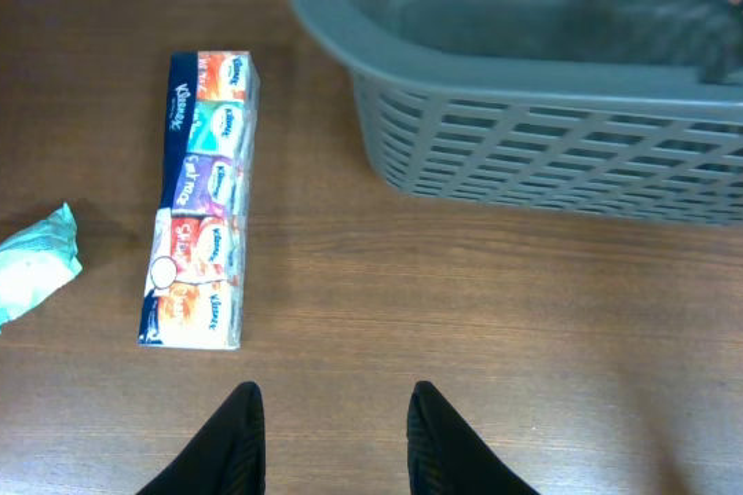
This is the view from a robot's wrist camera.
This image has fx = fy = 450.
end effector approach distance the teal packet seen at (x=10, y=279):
264 millimeters
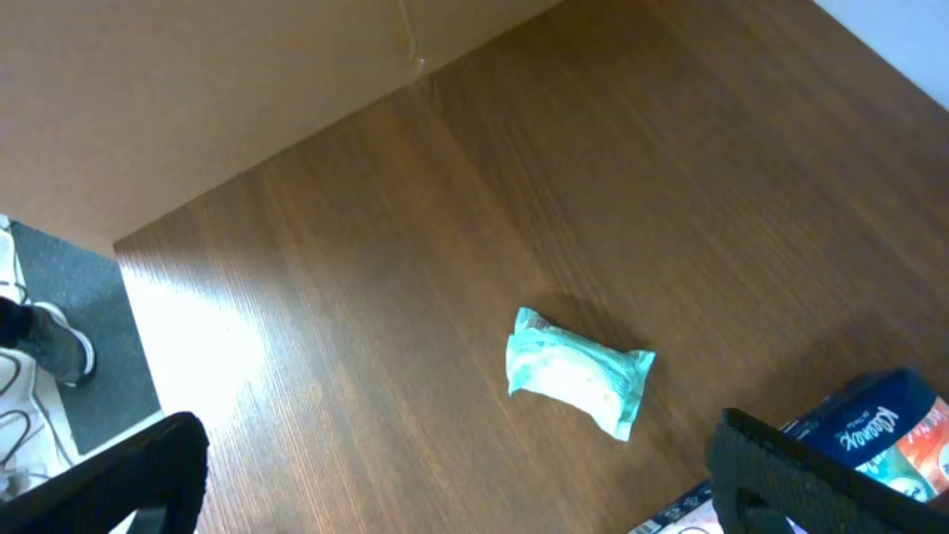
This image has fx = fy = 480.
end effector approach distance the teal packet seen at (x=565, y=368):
244 millimeters
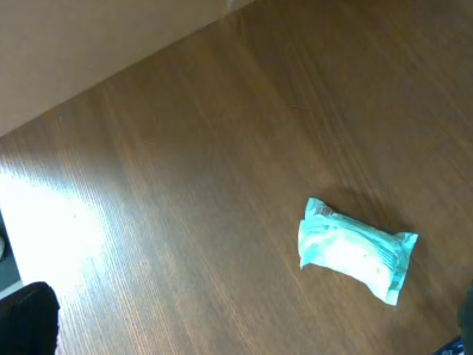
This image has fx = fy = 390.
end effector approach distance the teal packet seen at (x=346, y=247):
244 millimeters
